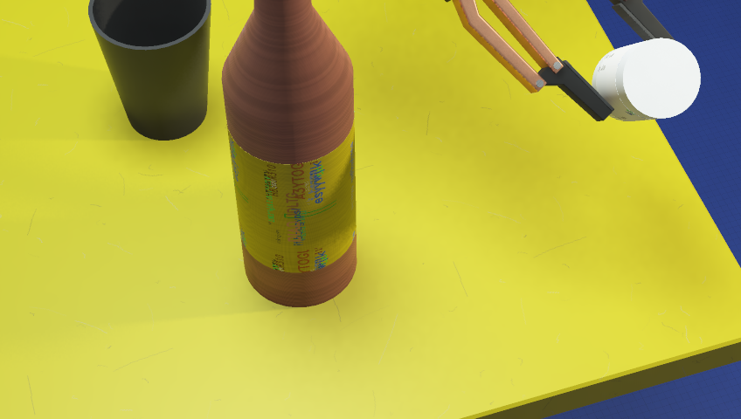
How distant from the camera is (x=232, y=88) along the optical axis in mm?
851

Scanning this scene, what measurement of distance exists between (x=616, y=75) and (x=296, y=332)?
0.884 ft

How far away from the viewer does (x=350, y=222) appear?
95.5cm

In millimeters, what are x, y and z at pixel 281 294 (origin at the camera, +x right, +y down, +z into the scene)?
(-58, 56, 983)

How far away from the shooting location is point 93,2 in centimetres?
101.3

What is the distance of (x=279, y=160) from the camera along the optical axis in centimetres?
87.0

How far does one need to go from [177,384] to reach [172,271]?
0.288 feet

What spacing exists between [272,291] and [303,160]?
0.14 m

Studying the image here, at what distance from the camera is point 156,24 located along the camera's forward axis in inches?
42.17

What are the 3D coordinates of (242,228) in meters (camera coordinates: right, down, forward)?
(-0.081, 0.012, 0.957)

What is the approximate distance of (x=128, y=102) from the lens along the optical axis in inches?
41.41

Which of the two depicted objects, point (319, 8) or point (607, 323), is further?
point (319, 8)

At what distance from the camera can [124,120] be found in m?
1.09

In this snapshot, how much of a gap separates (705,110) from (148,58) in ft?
3.58

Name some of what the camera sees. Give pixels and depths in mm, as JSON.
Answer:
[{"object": "cup", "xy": [158, 72], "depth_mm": 1009}]

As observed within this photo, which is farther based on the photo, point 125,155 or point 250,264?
point 125,155

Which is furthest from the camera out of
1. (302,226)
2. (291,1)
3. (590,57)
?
(590,57)

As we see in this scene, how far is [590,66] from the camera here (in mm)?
1121
